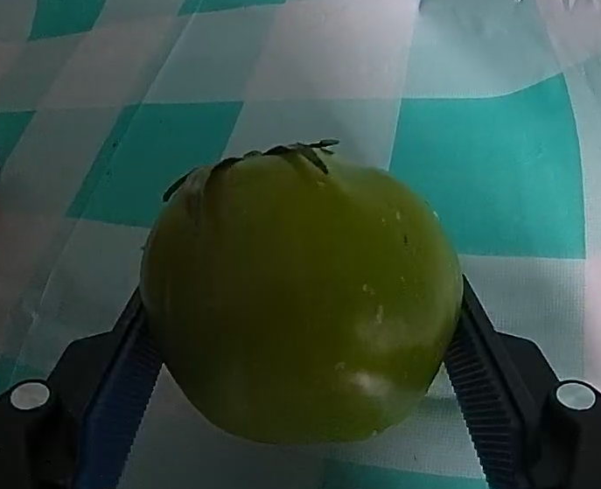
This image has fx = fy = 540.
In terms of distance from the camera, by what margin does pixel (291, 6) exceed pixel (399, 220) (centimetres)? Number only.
11.6

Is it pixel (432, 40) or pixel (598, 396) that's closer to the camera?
pixel (598, 396)

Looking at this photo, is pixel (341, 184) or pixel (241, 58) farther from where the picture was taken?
pixel (241, 58)

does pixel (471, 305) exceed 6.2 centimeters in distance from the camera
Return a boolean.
true

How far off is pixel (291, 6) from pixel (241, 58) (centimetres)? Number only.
3.3

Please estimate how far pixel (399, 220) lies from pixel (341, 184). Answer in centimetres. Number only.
1.2

